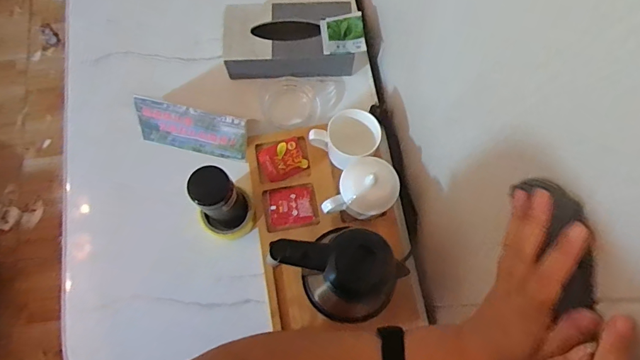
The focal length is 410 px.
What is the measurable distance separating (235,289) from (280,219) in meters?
0.153

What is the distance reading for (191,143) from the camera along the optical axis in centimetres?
76.1

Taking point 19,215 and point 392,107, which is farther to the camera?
point 19,215

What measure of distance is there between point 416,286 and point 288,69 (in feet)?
1.485

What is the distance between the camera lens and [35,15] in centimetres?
190.3

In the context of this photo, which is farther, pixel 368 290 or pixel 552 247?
pixel 368 290

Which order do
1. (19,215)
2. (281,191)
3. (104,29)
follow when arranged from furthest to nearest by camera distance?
(19,215) → (104,29) → (281,191)

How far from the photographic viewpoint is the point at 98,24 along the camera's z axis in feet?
2.995

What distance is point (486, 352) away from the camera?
0.349 meters

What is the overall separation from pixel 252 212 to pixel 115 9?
0.611 meters

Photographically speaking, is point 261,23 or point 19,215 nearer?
point 261,23

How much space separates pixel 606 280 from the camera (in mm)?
296

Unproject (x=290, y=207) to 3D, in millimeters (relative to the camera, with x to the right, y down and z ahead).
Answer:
(-53, 48, 723)

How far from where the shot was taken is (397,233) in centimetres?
70.7

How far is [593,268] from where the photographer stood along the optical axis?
308mm

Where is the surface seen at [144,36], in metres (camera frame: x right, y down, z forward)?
(-0.446, -0.366, 1.044)

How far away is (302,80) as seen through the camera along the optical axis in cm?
78.5

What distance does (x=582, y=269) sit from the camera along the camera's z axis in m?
0.312

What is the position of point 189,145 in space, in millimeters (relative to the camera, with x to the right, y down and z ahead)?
(-243, -65, 769)

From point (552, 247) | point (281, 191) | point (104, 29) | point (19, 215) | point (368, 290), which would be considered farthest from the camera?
point (19, 215)

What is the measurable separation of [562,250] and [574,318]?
5.2 centimetres

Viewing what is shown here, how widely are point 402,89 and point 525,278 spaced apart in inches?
19.09

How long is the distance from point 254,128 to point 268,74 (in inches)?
4.27
